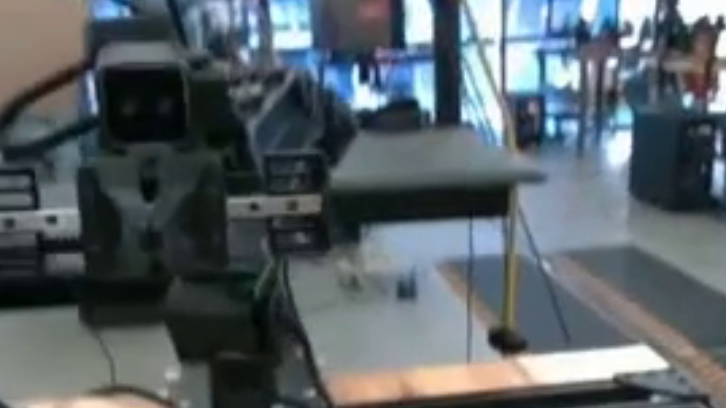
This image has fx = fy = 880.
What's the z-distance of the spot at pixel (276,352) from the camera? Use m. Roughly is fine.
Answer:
The spot at pixel (276,352) sits about 0.64 meters away.
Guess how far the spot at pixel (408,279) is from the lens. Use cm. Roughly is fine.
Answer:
Maybe 361 centimeters.
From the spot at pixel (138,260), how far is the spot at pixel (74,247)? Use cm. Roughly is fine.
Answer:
They're about 5 centimeters apart.
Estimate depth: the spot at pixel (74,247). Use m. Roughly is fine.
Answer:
Depth: 0.45 meters.
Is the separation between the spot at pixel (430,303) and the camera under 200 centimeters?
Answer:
no
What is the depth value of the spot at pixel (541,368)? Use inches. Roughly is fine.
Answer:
32 inches, roughly.
